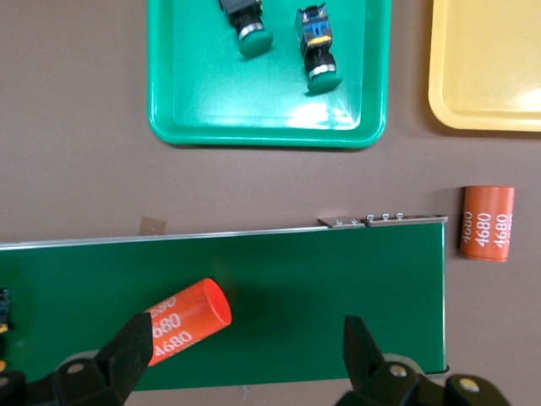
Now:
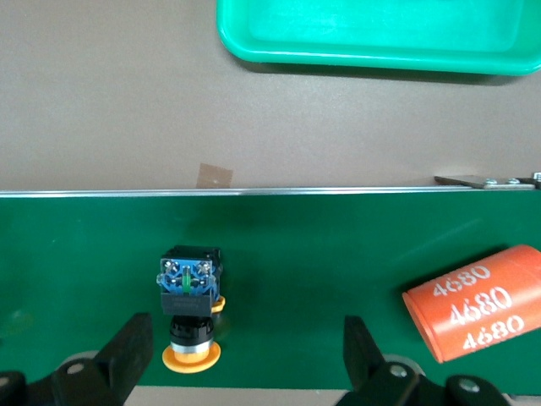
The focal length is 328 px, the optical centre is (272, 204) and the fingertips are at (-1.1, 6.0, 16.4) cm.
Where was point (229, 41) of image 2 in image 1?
[156, 131]
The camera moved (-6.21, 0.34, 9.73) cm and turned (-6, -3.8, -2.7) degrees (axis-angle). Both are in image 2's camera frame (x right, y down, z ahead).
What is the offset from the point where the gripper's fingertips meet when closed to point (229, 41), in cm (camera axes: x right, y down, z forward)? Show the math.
In image 1: (156, 131)
Lens distortion: small
Without the rotation = (156, 131) rotated by (6, 3.8, 2.7) degrees = (181, 91)
Parallax in y = 91 - 41 = 50 px
Pixels from centre = 91 - 204 = -113 px
Depth = (focal length · move down - pixels from centre · move ahead) / parallax = (328 · 0.34 - (-113) · 9.73) / 50 = (111.52 - (-1099.49)) / 50 = 1211.01 / 50 = 24.2 cm
Right of the camera = (x - centre x) · depth / focal length = (229 - 272) · 24.2 / 328 = -3.2 cm
Down from the camera = (y - centre y) · depth / focal length = (41 - 204) · 24.2 / 328 = -12.0 cm
From the fingertips = (right, down, depth) - fingertips = (-3.2, -12.0, 24.2) - (-1.1, 6.0, 16.4) = (-2.1, -18.0, 7.8) cm
Between the fingers? no
